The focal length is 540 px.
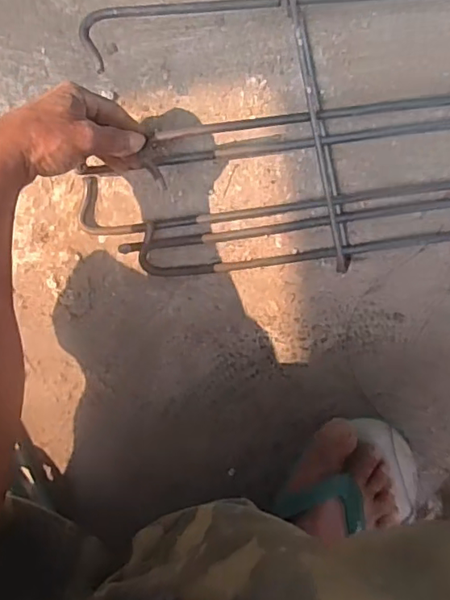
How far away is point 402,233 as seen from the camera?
21.33 inches

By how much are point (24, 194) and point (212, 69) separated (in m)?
0.226

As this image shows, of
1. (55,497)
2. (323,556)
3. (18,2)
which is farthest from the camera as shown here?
(55,497)

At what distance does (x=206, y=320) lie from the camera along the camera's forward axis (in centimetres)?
55.5

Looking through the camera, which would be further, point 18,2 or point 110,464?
point 110,464

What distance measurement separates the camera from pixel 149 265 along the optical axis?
1.776ft

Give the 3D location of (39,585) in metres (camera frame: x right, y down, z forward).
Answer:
(-0.128, 0.193, 0.393)

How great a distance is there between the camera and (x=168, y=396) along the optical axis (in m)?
0.566

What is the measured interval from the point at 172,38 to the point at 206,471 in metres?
0.430

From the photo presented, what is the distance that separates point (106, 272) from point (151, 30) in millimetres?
244

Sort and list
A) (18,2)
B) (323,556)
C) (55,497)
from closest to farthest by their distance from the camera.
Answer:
(323,556) → (18,2) → (55,497)

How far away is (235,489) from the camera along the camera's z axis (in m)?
0.567

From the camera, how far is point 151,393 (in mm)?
565

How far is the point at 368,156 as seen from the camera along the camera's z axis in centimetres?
53.0

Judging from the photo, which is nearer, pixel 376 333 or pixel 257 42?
pixel 257 42

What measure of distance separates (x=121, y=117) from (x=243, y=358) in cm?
26.6

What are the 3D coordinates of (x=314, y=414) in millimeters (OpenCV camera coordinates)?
(87, 110, 563)

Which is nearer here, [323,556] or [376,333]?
[323,556]

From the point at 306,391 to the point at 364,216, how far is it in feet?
0.598

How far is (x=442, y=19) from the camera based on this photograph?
1.650ft

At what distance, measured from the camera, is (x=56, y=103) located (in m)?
0.382

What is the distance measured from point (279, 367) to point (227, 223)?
0.152m

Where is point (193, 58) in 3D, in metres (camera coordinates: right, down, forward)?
(-0.030, -0.237, 0.506)
